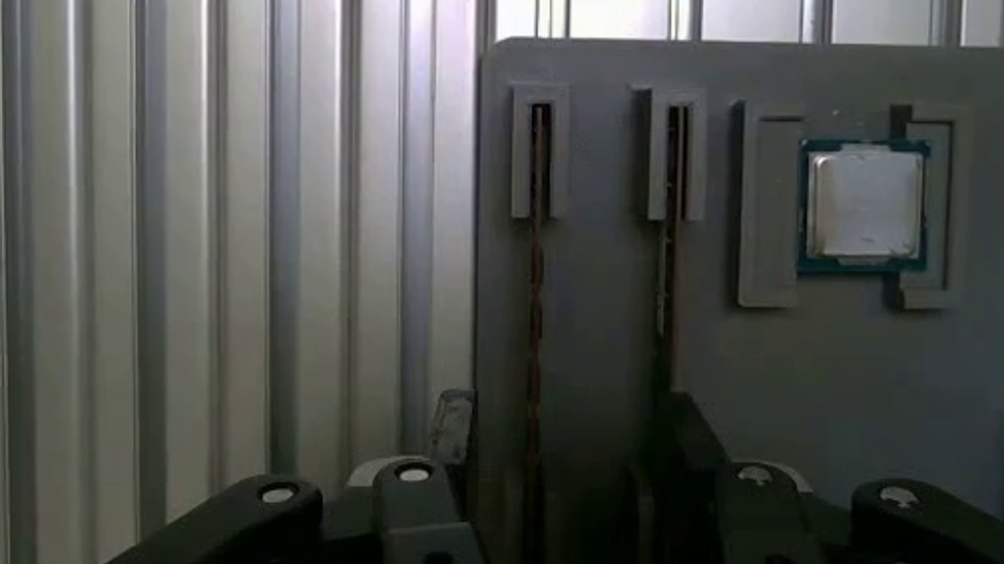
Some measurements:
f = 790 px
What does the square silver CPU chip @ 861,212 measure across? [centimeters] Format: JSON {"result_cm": 3.3}
